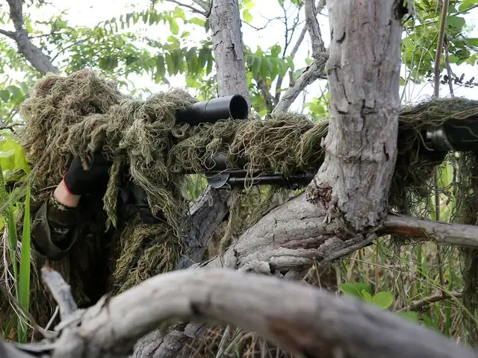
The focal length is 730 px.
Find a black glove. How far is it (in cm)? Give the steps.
Pixel: (88, 177)
Endpoints: (66, 186), (111, 164)
Size in pixels = sqrt((111 - 66)^2 + (186 - 164)^2) = 50 px
Physical size: about 11.8 cm
Distance = focal length * physical size / size in pixels = 730 * 11.8 / 50 = 172.3 cm
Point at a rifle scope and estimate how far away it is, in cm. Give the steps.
Pixel: (214, 110)
Endpoints: (176, 117), (247, 105)
Size in pixels = sqrt((247 - 176)^2 + (117 - 105)^2) = 72 px
Physical size: about 16.0 cm
Distance = focal length * physical size / size in pixels = 730 * 16.0 / 72 = 162.2 cm
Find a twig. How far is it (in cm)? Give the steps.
Pixel: (431, 300)
Endpoints: (398, 311), (461, 292)
Size in pixels = sqrt((461 - 398)^2 + (311 - 292)^2) = 66 px
Physical size: about 16.2 cm
Distance = focal length * physical size / size in pixels = 730 * 16.2 / 66 = 179.2 cm
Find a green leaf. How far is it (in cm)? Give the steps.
Pixel: (25, 261)
Endpoints: (22, 341), (28, 182)
Size in pixels = sqrt((28 - 22)^2 + (341 - 182)^2) = 159 px
Physical size: about 30.0 cm
Distance = focal length * physical size / size in pixels = 730 * 30.0 / 159 = 137.7 cm
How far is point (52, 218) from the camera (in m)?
1.770
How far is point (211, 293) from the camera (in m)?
0.915
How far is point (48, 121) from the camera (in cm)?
179.9
